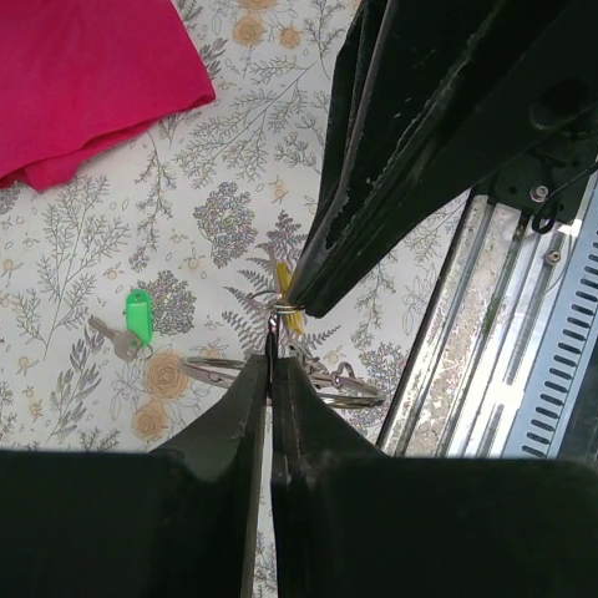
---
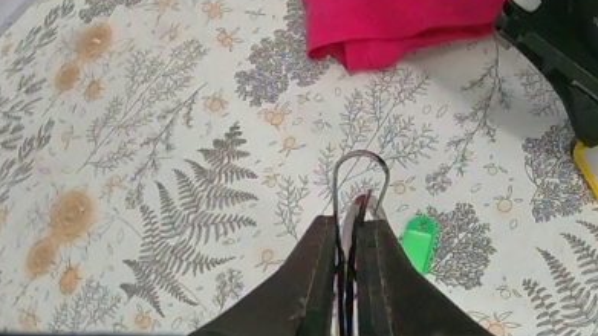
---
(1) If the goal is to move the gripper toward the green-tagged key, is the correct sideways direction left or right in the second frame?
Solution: right
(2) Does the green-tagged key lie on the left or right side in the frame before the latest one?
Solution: left
